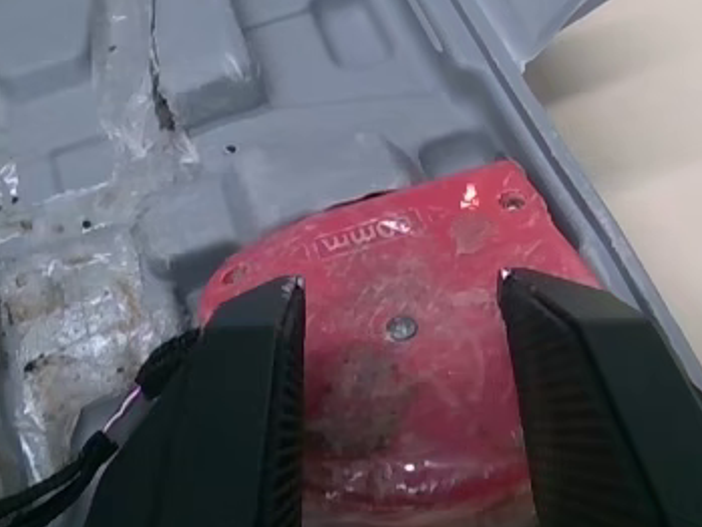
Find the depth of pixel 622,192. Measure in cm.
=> 15.0 centimeters
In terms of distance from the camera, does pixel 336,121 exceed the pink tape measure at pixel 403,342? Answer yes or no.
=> yes
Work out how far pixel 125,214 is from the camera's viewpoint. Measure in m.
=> 0.155 meters
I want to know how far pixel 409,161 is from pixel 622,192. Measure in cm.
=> 4.1 centimeters
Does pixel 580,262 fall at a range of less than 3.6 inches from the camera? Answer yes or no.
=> no
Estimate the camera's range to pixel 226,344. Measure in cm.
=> 7.9 centimeters
